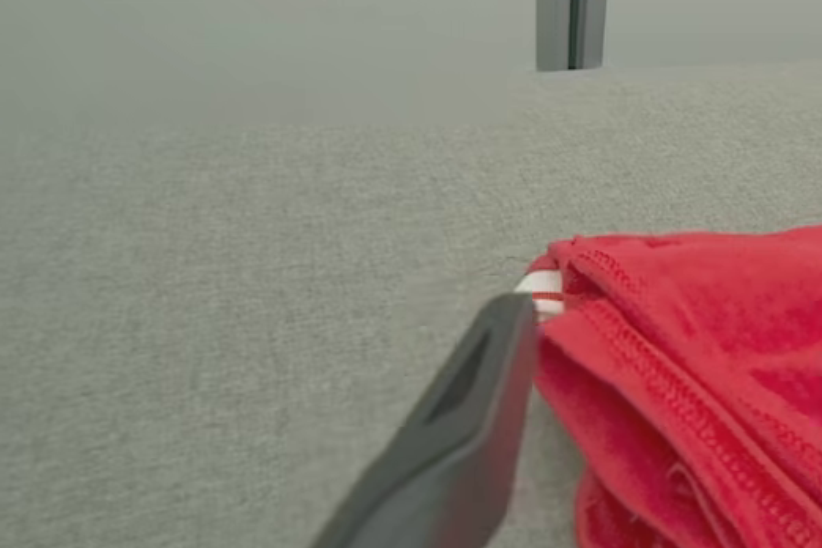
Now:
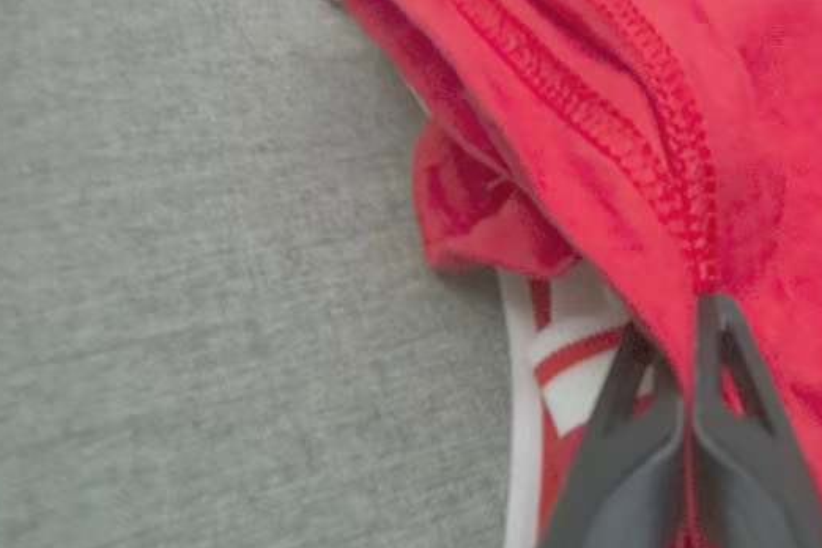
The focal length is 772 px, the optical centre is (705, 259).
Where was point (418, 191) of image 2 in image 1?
[578, 524]
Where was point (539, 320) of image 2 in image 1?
out of view
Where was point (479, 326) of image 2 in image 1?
out of view
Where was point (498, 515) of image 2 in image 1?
out of view
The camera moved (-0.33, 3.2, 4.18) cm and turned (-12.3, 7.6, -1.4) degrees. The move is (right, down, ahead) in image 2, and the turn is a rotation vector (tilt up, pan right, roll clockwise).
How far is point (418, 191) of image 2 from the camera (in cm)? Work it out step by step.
Match in image 1: (578, 524)
Lens distortion: small
With the camera's turn undone = (578, 524) rotated by (12.3, -7.6, 1.4) degrees = (474, 350)
Parallax in y = 350 - 191 = 159 px
Pixels from centre = 350 - 259 = 91 px
Depth = (focal length · move down - pixels from centre · move ahead) / parallax = (772 · 3.2 - 91 · 4.18) / 159 = (2470.4 - 380.38) / 159 = 2090.02 / 159 = 13.1 cm
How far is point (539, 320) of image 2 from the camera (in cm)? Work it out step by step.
Match in image 1: out of view, so can't triangulate
Depth by eye ≈ 11.9 cm
